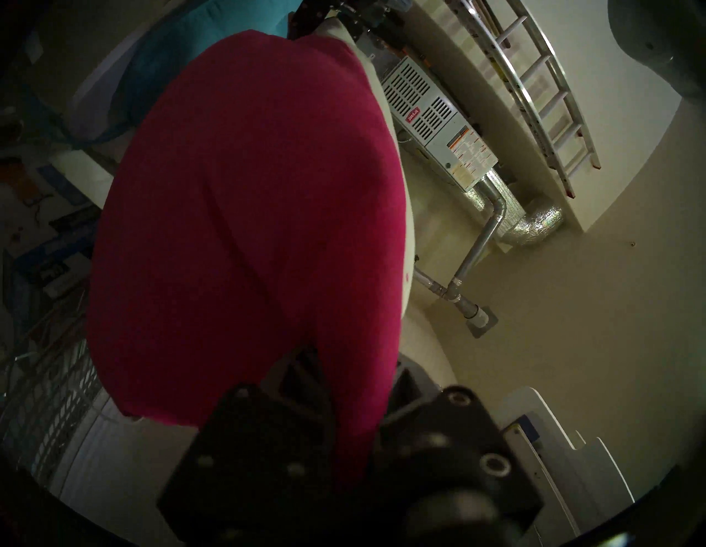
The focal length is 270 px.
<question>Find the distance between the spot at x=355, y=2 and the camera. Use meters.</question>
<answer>0.185 meters</answer>
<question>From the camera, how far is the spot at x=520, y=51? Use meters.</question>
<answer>1.437 meters</answer>
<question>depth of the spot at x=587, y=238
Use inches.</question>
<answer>81.9 inches</answer>
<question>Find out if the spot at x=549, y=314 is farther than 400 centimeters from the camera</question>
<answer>no</answer>
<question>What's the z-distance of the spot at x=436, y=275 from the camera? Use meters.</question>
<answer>3.108 meters</answer>
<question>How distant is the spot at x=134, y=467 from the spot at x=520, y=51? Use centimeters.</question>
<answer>272.5 centimeters</answer>
